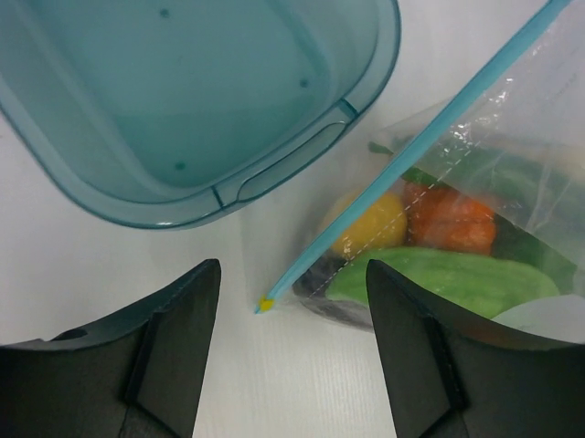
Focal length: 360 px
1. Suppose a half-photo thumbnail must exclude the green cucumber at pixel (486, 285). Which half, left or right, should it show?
Left.
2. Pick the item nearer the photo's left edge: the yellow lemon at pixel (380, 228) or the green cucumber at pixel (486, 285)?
The yellow lemon.
